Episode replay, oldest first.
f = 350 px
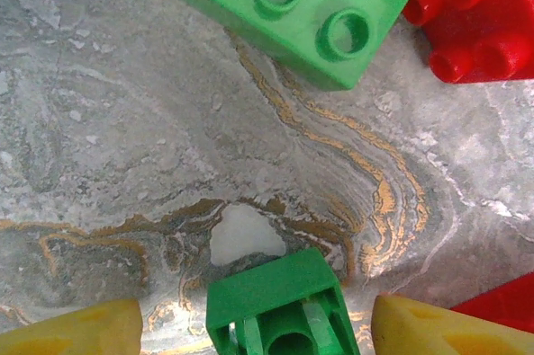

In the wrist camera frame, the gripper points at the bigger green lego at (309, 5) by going up.
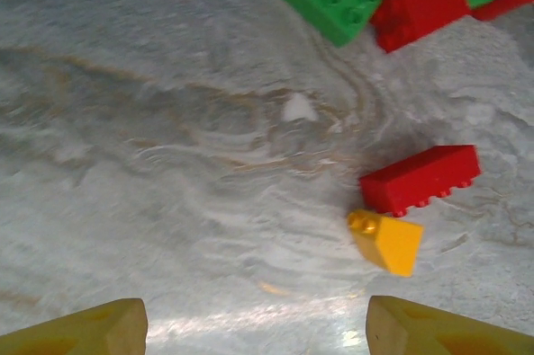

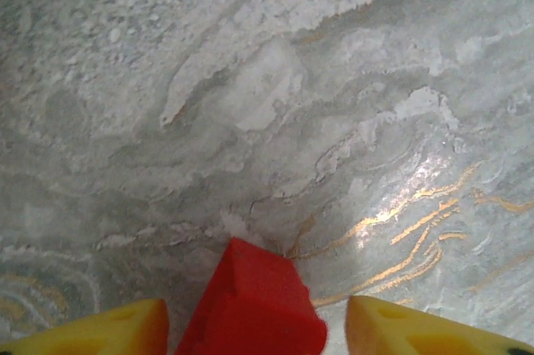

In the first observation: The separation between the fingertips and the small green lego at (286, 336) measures 0.4 inches.
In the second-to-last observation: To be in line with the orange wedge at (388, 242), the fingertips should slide 3.0 inches right.
